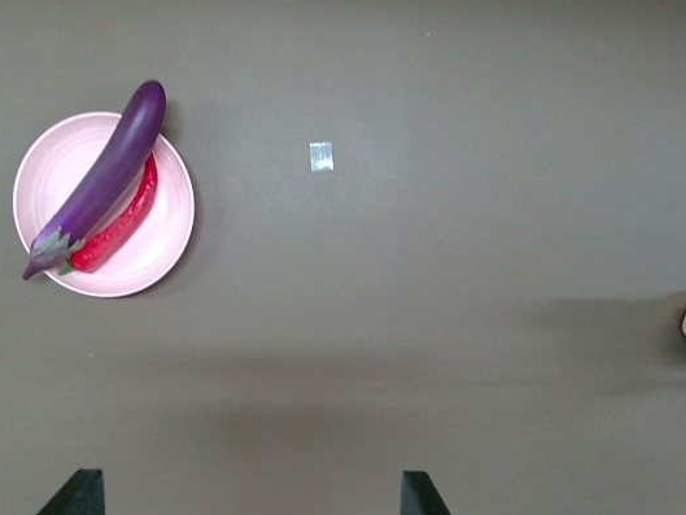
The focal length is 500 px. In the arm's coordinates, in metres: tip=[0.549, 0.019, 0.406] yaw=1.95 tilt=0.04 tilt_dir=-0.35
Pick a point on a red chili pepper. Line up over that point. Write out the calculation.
Red chili pepper: pixel (108, 240)
Where the gripper would land: (288, 302)
Error right in the image ≈ -0.194 m
Error up in the image ≈ 0.075 m
Image right, in the arm's axes = (cos(yaw), sin(yaw)) = (cos(1.95), sin(1.95)) = (-0.370, 0.929)
Image up, in the arm's axes = (-sin(yaw), cos(yaw)) = (-0.929, -0.370)
Move = error right × image right + error up × image up = -0.194 × (-0.370, 0.929) + 0.075 × (-0.929, -0.370) = (0.002, -0.208) m
New position = tip + move = (0.549, 0.019) + (0.002, -0.208) = (0.551, -0.189) m
Distance to move = √(0.002² + (-0.208)²) = 0.208 m
Already lined up (within 0.02 m)? 0.208 ≥ 0.02, so no
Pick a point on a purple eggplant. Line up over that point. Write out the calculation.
Purple eggplant: pixel (62, 236)
Where the gripper would land: (288, 302)
Error right in the image ≈ -0.229 m
Error up in the image ≈ 0.081 m
Image right, in the arm's axes = (cos(yaw), sin(yaw)) = (cos(1.95), sin(1.95)) = (-0.370, 0.929)
Image up, in the arm's axes = (-sin(yaw), cos(yaw)) = (-0.929, -0.370)
Move = error right × image right + error up × image up = -0.229 × (-0.370, 0.929) + 0.081 × (-0.929, -0.370) = (0.009, -0.243) m
New position = tip + move = (0.549, 0.019) + (0.009, -0.243) = (0.558, -0.224) m
Distance to move = √(0.009² + (-0.243)²) = 0.243 m
Already lined up (within 0.02 m)? 0.243 ≥ 0.02, so no
